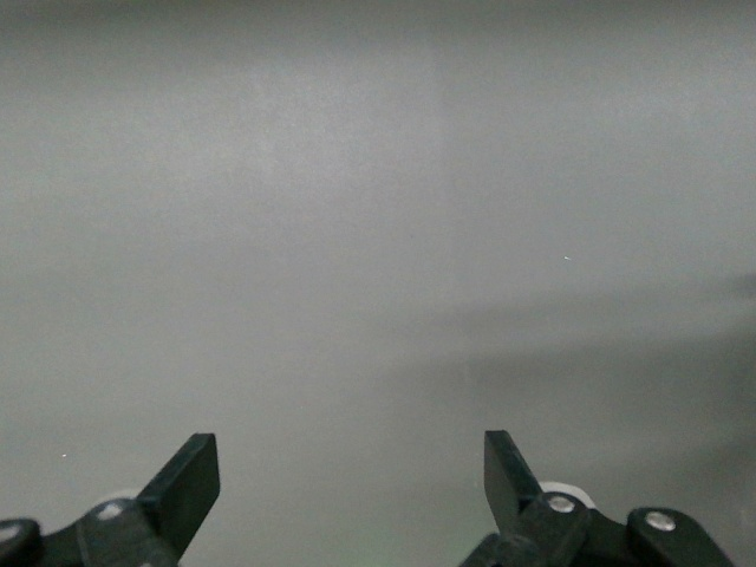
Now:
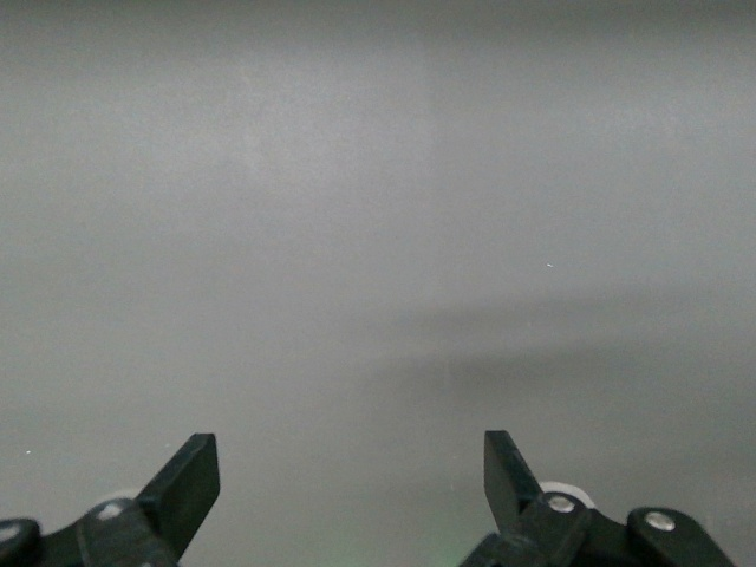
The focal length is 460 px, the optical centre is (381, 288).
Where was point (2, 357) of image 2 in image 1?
[36, 365]
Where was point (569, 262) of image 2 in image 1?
[587, 254]
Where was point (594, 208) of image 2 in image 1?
[611, 199]
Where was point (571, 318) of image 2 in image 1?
[591, 311]
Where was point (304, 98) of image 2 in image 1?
[315, 102]
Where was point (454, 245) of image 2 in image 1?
[469, 241]
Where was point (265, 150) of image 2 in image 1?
[279, 155]
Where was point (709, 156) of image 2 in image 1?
[729, 140]
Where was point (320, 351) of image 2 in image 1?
[340, 351]
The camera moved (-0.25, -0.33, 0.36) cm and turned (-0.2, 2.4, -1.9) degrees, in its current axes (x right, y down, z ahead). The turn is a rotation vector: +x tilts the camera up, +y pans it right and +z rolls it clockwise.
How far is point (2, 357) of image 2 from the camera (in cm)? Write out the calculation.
Match in image 1: (36, 365)
Lens distortion: small
Corrected for the turn = (36, 365) rotated by (0.2, -2.4, 1.9) degrees = (3, 354)
Disparity in y = 354 - 357 = -3 px, too small to triangulate
Depth ≈ 58.4 cm
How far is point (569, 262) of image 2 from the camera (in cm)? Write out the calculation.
Match in image 1: (587, 254)
Lens distortion: small
Corrected for the turn = (587, 254) rotated by (0.2, -2.4, 1.9) degrees = (565, 259)
Disparity in x = 565 - 569 = -4 px, too small to triangulate
Depth ≈ 56.6 cm
